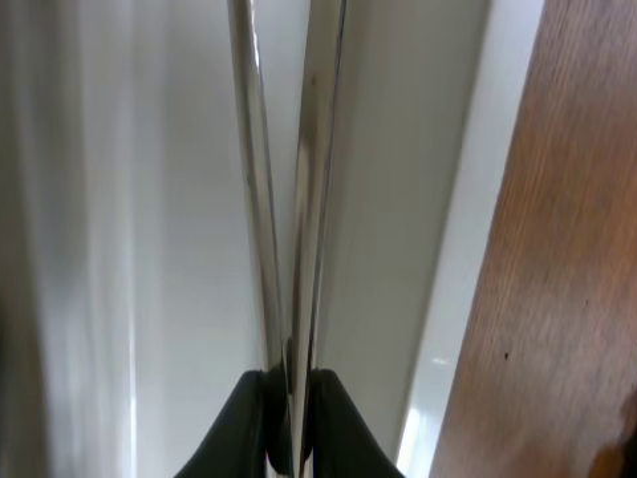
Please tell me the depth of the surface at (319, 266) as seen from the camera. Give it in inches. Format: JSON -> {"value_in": 6.2}
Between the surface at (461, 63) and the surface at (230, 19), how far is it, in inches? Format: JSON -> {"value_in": 2.7}
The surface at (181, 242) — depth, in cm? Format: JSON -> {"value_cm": 14.2}
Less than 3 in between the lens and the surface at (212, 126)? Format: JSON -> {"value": false}
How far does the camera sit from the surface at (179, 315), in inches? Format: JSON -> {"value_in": 5.9}
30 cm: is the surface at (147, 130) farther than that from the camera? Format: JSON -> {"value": false}
